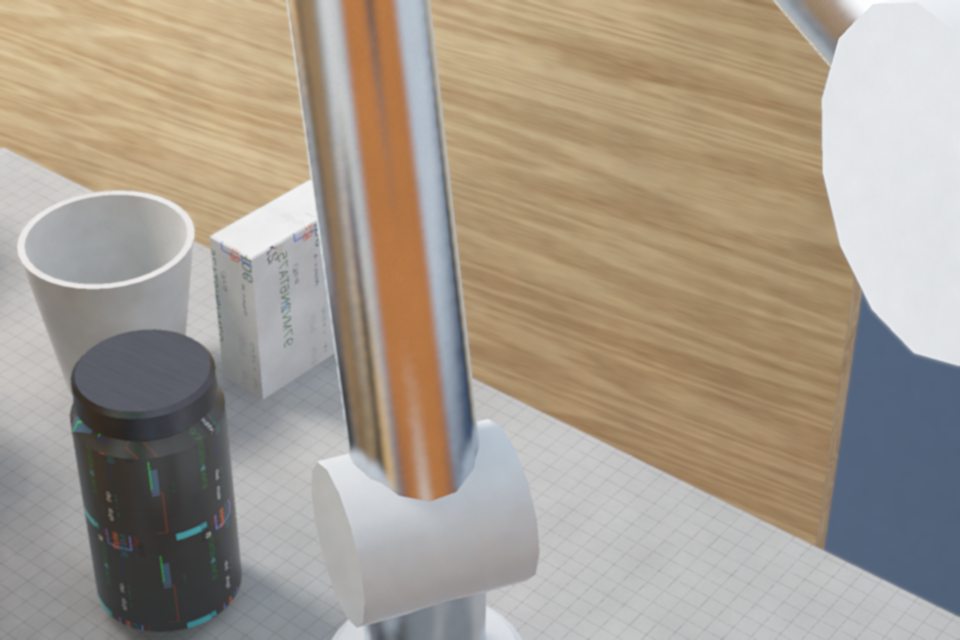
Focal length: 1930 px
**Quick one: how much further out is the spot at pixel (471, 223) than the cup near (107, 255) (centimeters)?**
31.4 cm

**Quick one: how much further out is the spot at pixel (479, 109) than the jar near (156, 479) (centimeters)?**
45.6 cm

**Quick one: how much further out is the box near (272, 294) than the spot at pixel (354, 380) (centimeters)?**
23.9 cm

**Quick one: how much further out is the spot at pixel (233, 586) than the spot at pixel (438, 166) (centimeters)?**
16.7 cm

